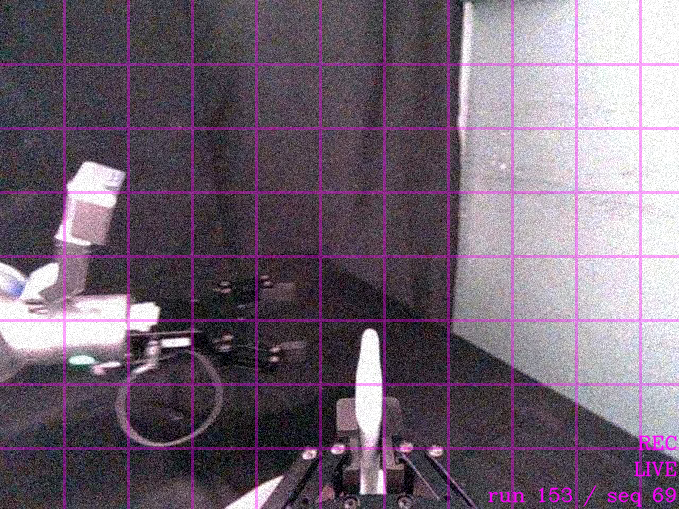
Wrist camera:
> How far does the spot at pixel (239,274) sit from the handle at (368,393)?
69.4 centimetres
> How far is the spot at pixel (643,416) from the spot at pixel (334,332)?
53.1 centimetres
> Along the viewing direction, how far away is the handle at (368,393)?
14.7 centimetres
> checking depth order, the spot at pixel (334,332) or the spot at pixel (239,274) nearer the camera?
The spot at pixel (334,332)
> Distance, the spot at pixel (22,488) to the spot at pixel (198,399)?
15.9 centimetres
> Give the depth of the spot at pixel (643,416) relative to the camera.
67.2 centimetres
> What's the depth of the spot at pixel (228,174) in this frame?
80.6 centimetres
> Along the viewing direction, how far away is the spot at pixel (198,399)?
45.5 centimetres
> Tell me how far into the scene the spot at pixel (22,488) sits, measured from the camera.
35.5 centimetres
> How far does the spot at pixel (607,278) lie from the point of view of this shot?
67.5 centimetres
